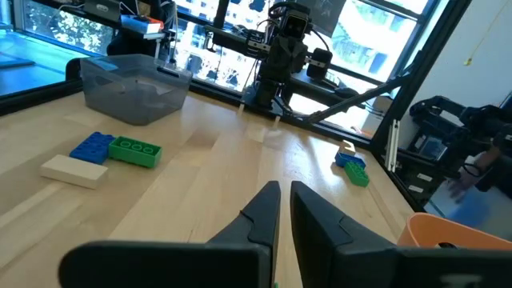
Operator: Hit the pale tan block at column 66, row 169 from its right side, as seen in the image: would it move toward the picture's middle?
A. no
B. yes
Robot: A.
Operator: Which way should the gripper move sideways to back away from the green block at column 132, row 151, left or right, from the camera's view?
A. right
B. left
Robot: A.
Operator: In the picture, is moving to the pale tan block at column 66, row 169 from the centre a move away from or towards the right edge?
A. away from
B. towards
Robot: A.
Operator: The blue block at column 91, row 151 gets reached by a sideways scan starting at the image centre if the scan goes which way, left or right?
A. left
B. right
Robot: A.
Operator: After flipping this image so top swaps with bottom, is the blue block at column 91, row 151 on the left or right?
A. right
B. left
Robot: B.
